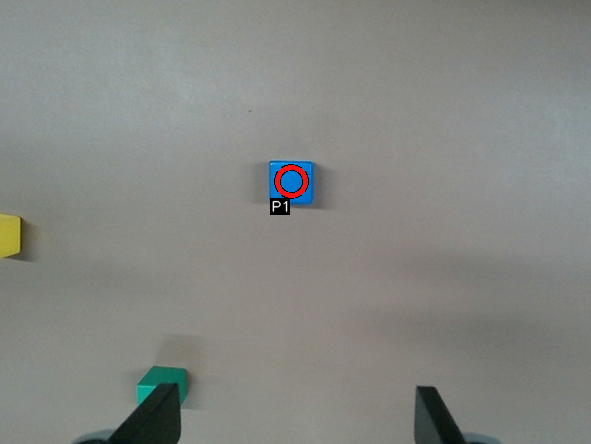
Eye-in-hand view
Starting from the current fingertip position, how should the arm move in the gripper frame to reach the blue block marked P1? Left by 28 millimeters, up by 103 millimeters, forward by 315 millimeters
